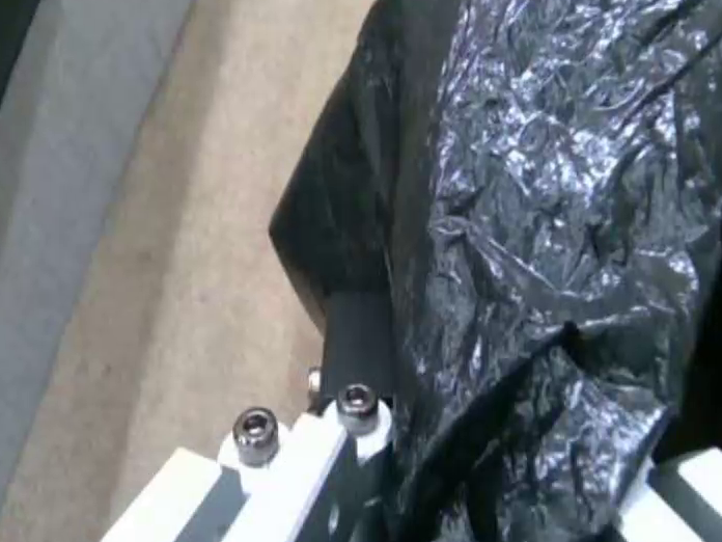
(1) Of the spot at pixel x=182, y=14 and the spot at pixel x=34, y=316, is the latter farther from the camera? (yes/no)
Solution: no
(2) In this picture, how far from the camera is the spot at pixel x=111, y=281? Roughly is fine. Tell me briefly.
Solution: Measured from the camera, the spot at pixel x=111, y=281 is 21in away.
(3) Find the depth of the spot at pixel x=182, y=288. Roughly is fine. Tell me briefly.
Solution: The estimated depth of the spot at pixel x=182, y=288 from the camera is 20in.
